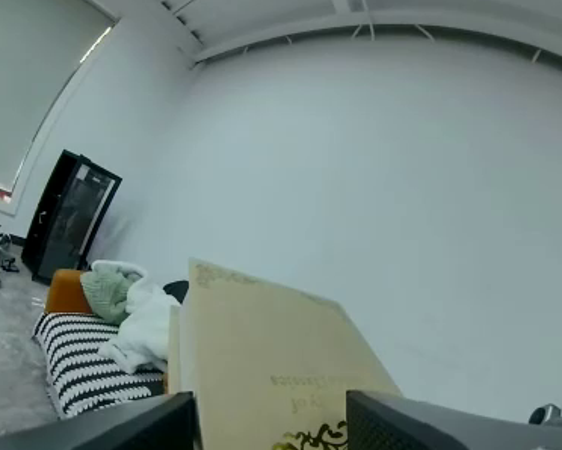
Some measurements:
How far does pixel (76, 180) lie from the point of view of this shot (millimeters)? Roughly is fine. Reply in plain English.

The camera is 1400 millimetres from pixel (76, 180).

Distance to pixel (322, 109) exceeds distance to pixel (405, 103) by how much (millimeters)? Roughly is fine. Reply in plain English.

226 millimetres, approximately.

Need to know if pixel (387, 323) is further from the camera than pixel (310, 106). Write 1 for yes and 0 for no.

0

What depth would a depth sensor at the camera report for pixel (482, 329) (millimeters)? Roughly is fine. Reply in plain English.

Estimated at 559 millimetres.

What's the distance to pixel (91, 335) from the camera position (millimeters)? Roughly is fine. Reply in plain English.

Close to 651 millimetres.

